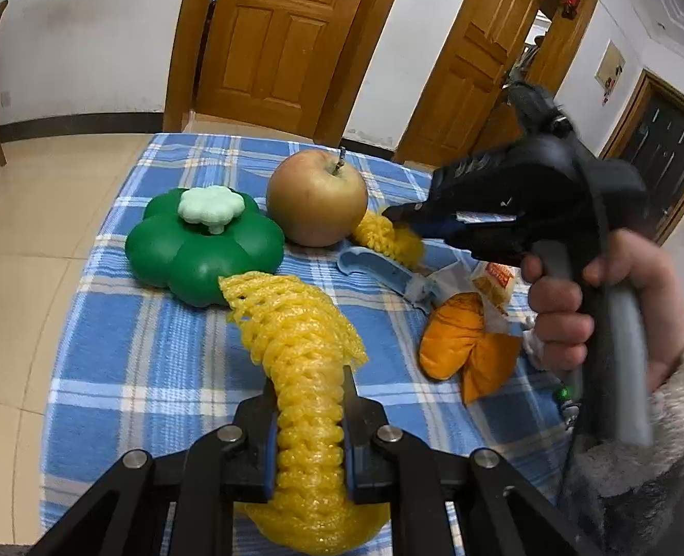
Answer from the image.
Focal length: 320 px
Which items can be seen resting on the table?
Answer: An apple, a green flower-shaped container, a light blue plastic item, an orange item and some yellow foam netting are on the table.
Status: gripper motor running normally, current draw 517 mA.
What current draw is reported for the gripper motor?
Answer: 517 mA
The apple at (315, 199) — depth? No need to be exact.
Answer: I'd say 7 inches.
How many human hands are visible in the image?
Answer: One human hand is visible.
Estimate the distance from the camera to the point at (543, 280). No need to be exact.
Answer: I'd estimate 5 inches.
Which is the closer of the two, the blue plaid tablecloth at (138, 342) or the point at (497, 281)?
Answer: the blue plaid tablecloth
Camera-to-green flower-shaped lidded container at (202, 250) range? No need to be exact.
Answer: About 6 inches.
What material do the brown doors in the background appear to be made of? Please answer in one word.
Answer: Wood
